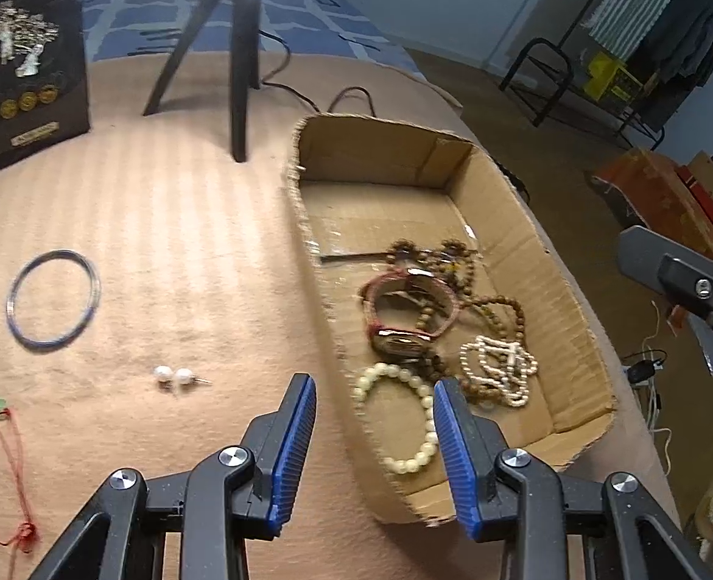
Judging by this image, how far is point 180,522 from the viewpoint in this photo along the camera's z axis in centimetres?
6.3

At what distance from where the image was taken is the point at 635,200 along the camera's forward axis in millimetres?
1214

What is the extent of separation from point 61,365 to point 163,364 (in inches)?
2.64

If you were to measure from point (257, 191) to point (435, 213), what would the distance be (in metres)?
0.15

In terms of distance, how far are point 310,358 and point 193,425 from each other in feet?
0.26

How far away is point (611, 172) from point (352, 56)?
134.9 centimetres

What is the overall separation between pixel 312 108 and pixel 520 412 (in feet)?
1.17

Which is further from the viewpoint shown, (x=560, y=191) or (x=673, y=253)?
(x=560, y=191)

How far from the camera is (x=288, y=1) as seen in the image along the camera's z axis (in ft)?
2.12

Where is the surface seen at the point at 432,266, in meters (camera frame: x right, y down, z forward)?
(0.057, -0.018, 0.278)

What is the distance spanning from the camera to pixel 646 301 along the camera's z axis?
1.06 meters

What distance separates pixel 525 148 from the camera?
133.2 cm

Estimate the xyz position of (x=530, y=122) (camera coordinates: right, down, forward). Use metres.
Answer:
(0.828, -0.808, 1.543)

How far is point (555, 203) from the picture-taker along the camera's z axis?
3.859 ft

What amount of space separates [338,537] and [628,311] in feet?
3.97

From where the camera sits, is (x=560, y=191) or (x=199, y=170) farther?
(x=560, y=191)

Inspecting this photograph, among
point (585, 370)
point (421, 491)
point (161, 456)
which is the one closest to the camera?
point (161, 456)

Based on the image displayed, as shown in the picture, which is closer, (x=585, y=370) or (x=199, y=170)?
(x=585, y=370)

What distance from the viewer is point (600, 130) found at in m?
2.07

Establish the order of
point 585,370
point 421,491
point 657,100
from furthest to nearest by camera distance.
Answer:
point 657,100, point 585,370, point 421,491

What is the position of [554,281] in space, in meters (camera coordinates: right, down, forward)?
(0.147, -0.006, 0.252)

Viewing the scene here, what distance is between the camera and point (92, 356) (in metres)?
0.17

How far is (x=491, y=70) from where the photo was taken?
180.0cm
